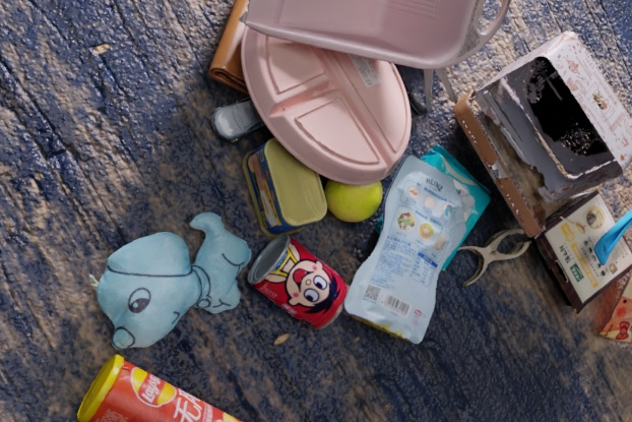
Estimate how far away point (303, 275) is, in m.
0.97
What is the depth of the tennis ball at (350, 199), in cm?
104.7
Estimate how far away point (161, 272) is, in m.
0.93
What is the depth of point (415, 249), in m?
1.01
